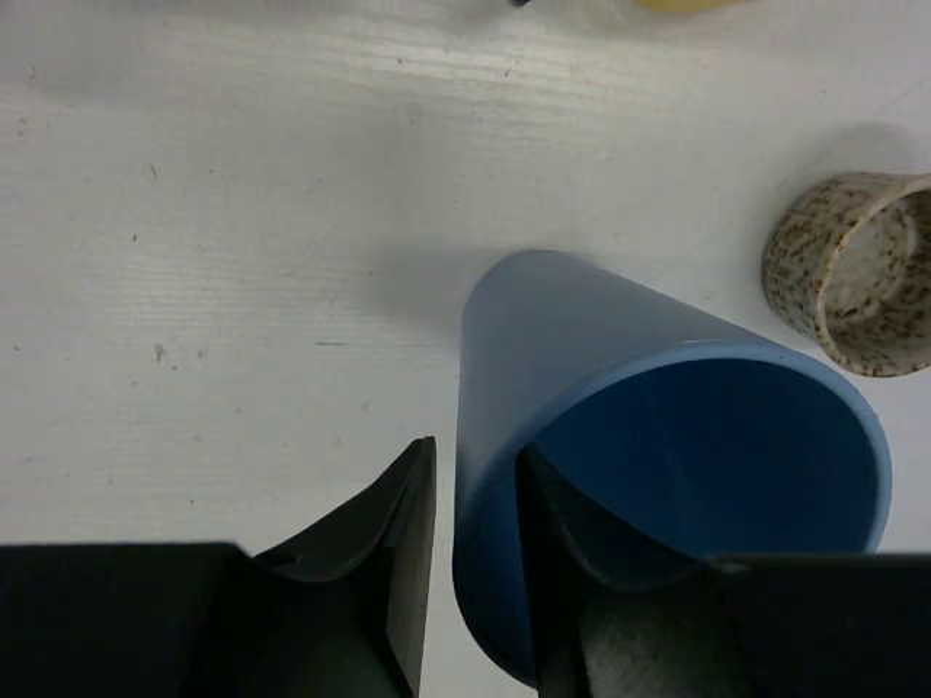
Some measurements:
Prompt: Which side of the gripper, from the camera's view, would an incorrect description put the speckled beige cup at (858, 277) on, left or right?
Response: left

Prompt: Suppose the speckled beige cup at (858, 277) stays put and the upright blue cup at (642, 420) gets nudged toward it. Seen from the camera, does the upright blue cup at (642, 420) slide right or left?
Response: right

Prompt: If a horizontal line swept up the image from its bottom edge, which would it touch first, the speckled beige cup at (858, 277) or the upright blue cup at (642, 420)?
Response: the upright blue cup

